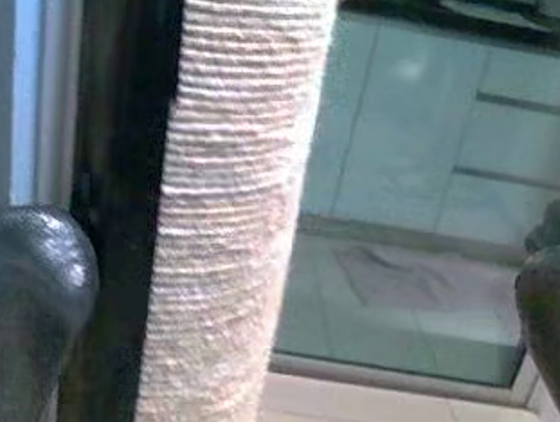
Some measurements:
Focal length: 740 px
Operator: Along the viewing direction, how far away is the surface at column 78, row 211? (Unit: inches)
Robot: roughly 3.9 inches
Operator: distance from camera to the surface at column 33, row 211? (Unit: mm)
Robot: roughly 94 millimetres
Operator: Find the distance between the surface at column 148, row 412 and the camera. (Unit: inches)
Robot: roughly 4.5 inches
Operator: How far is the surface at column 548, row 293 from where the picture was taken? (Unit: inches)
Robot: roughly 3.8 inches
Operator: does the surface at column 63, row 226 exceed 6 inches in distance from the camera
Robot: no
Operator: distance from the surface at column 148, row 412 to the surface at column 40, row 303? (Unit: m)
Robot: roughly 0.034 metres
